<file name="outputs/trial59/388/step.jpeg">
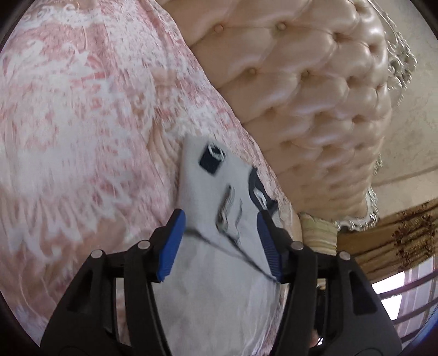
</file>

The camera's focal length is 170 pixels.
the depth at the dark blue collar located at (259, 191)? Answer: 12.1 in from the camera.
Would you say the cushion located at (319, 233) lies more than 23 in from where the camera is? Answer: Yes.
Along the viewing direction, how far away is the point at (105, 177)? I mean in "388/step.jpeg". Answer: Somewhere near 4.4 in.
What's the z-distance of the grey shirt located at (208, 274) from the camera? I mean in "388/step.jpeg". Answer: Depth: 6.4 in.
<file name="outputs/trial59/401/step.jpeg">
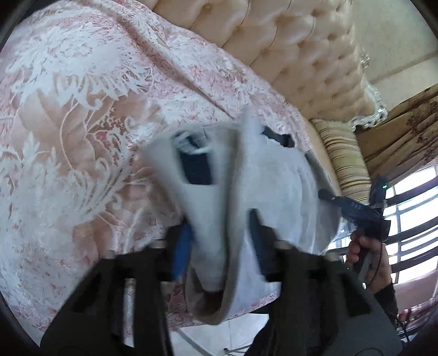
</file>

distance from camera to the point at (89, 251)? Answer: 3.4 in.
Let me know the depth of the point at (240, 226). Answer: I'd estimate 4.3 in.
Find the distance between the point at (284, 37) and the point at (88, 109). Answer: Around 23.4 in, point to point.
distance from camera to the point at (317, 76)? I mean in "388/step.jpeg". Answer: Looks like 12.1 in.
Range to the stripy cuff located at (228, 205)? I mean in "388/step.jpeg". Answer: Maybe 7.9 in.
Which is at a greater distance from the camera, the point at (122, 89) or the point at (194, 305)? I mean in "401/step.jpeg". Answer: The point at (122, 89) is the more distant one.
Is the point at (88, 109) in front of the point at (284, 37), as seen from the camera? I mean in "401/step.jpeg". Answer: Yes.
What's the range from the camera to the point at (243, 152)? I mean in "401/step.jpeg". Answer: It's about 5.6 in away.
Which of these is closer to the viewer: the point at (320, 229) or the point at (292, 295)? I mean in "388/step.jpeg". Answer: The point at (292, 295).
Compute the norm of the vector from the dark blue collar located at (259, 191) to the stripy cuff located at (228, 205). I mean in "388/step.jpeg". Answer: They're about 4.8 in apart.
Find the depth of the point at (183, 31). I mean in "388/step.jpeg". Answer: Roughly 10.2 in from the viewpoint.
